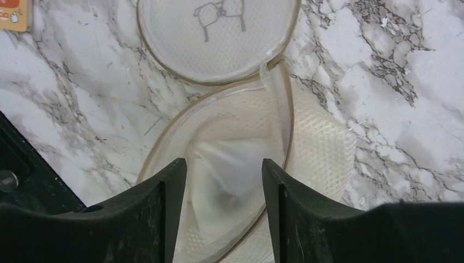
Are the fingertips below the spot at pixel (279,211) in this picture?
no

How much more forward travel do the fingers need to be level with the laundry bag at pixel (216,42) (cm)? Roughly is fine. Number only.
14

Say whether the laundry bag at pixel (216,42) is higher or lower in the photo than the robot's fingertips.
higher

